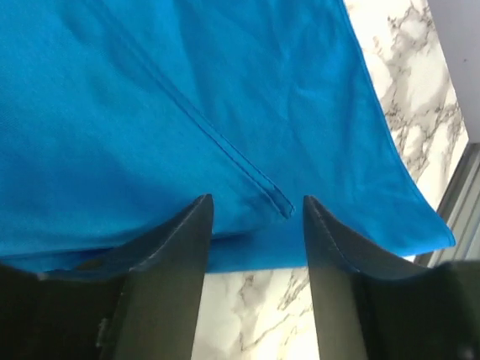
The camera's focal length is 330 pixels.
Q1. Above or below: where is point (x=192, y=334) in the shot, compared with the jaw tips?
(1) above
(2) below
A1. 2

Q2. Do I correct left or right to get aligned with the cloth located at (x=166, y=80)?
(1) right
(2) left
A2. 2

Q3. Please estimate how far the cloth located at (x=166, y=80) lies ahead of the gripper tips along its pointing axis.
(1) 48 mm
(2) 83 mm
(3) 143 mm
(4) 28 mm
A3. 1

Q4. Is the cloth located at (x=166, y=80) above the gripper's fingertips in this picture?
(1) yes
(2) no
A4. 1

